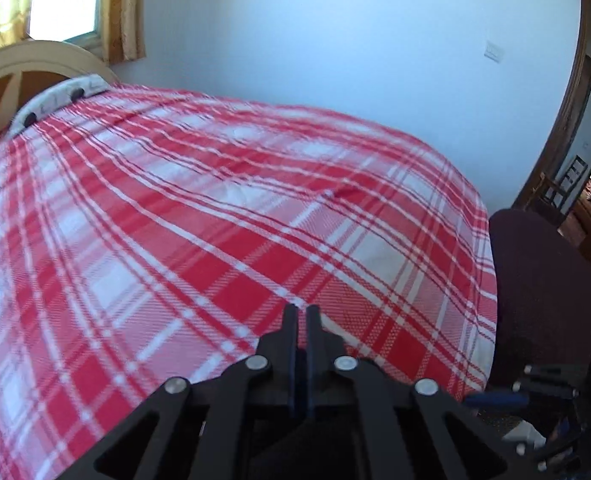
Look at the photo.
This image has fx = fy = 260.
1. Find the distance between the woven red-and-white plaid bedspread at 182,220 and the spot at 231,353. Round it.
16cm
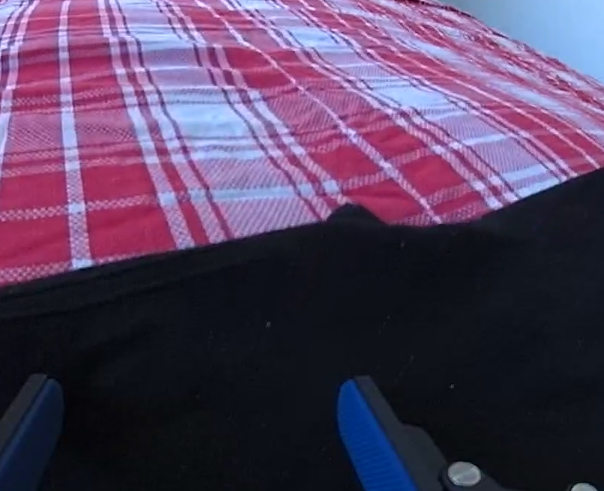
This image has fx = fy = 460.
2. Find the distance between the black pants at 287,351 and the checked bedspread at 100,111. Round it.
21cm
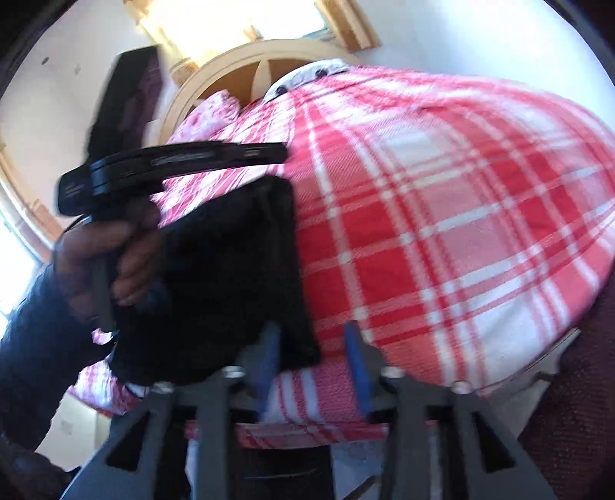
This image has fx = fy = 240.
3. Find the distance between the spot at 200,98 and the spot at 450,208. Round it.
202cm
